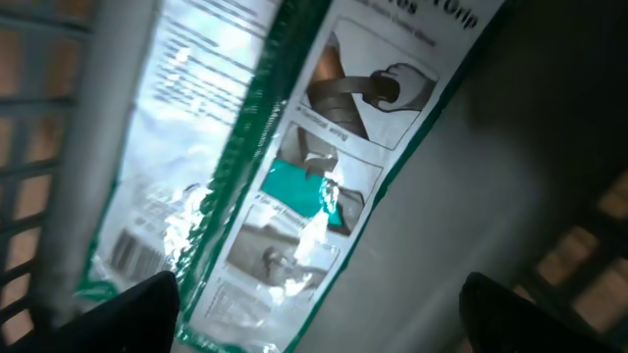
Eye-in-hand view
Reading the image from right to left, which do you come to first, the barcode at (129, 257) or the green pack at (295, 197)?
the green pack
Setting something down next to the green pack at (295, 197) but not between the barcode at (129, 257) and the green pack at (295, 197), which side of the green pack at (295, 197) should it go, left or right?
right
